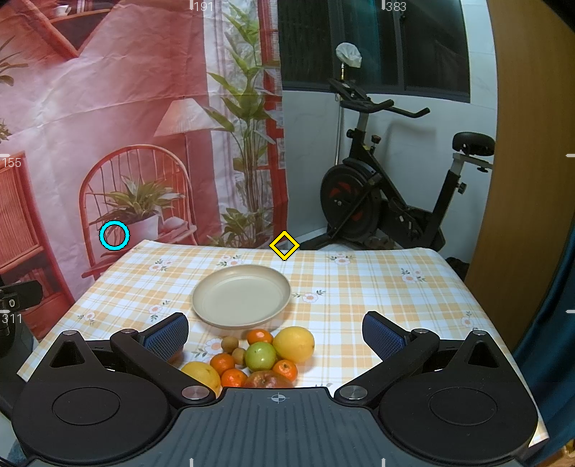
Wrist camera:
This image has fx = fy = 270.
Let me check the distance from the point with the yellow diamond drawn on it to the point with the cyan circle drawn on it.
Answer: 863 millimeters.
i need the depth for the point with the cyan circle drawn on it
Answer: 765 millimeters.
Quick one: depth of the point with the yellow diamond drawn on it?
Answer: 1409 millimeters.
